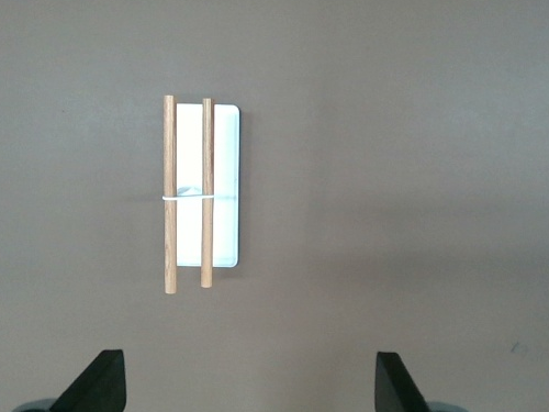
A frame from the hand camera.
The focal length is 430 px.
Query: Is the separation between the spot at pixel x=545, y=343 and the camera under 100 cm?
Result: Yes
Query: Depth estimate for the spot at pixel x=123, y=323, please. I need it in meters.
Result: ~0.663 m
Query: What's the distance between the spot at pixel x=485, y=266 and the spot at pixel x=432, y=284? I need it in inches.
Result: ~3.4 in
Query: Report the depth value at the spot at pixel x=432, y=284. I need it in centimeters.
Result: ~65.6 cm
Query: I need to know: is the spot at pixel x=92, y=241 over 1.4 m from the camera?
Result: No
